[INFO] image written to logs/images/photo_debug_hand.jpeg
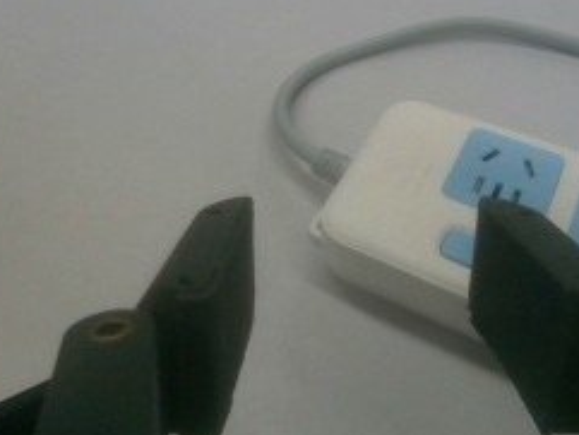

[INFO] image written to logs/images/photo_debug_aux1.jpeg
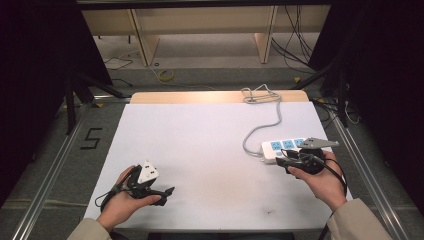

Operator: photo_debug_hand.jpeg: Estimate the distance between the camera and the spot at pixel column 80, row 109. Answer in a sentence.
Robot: The camera is separated from the spot at pixel column 80, row 109 by 25.8 cm.
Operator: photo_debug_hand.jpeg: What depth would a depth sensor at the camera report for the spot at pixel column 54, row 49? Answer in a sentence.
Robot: From the lens, the spot at pixel column 54, row 49 is about 28.6 cm away.
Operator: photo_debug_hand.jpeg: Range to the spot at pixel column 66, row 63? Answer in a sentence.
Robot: The estimated depth of the spot at pixel column 66, row 63 from the camera is 27.8 cm.
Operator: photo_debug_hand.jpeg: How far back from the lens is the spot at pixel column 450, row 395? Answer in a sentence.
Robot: The spot at pixel column 450, row 395 sits 16.8 cm from the camera.
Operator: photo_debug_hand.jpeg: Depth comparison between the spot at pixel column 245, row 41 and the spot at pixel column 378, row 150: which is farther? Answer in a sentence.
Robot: Ranking the spot at pixel column 245, row 41 and the spot at pixel column 378, row 150 by depth, the farther comes out as the spot at pixel column 245, row 41.
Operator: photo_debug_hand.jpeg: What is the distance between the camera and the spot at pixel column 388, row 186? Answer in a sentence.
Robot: Along the camera's viewing axis, the spot at pixel column 388, row 186 is 17.9 cm out.
